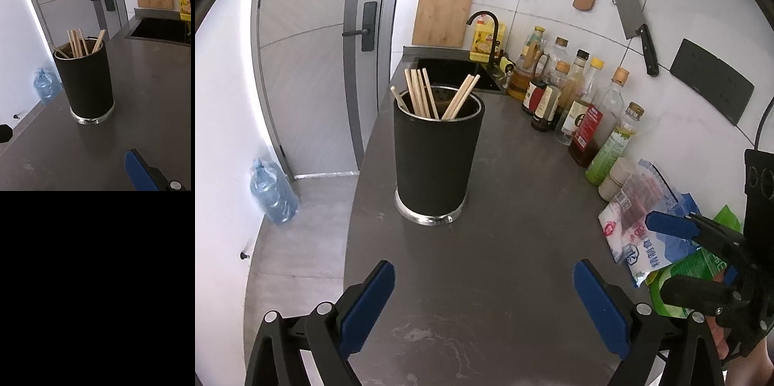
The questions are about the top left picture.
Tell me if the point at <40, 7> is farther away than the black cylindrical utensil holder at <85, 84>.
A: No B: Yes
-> B
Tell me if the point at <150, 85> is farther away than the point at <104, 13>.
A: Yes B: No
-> B
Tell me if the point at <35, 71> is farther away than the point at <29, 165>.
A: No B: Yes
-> B
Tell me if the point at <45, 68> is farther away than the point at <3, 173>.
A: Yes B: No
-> A
